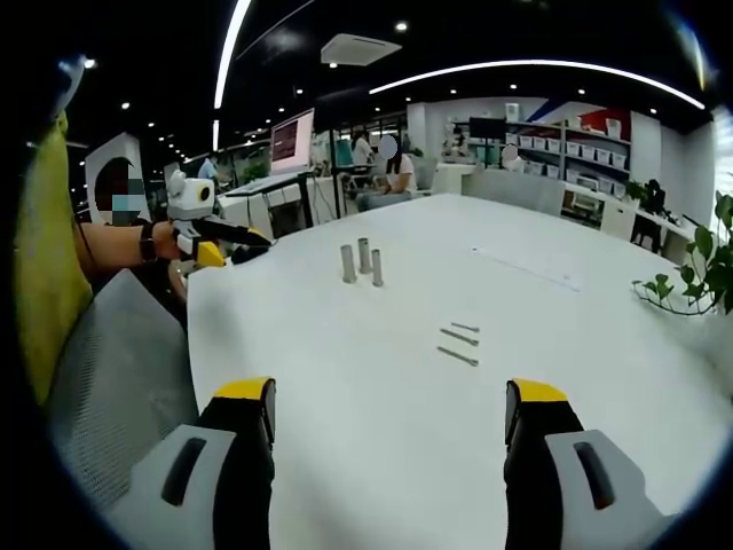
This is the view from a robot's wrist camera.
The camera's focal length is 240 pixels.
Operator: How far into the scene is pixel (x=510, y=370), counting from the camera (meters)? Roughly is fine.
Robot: 0.23 m, roughly.
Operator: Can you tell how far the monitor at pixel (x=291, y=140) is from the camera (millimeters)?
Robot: Looks like 808 mm.
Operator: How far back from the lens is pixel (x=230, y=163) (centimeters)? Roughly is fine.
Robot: Somewhere near 455 cm.
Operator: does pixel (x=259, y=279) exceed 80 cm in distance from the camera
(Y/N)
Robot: N.
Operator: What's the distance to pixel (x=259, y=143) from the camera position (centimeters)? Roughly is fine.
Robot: Around 474 cm.
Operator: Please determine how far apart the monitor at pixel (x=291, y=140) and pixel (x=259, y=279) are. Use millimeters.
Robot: I'd say 653 mm.
